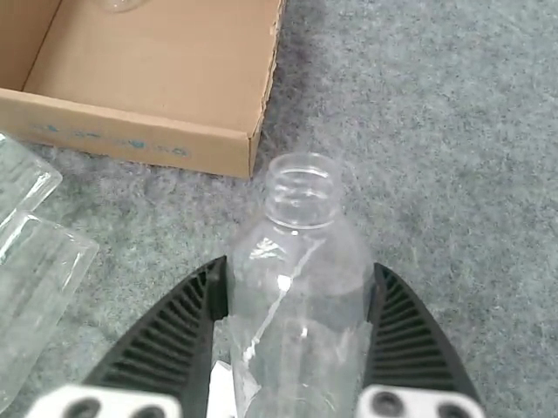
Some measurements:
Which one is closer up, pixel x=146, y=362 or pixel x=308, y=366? The closer one is pixel x=146, y=362.
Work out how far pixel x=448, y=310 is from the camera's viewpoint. 22.4 cm or so.
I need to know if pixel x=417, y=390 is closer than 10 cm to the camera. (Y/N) Y
